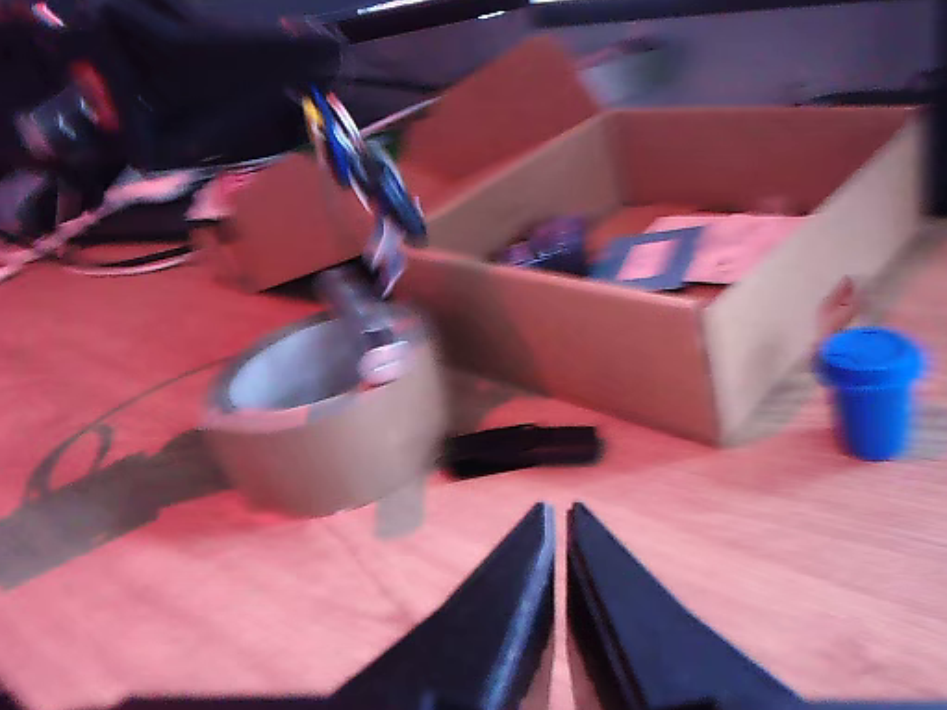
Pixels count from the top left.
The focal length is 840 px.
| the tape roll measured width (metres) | 0.104 |
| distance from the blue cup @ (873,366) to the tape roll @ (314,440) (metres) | 0.221 |
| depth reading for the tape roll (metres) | 0.351 |
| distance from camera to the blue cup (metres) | 0.298 |
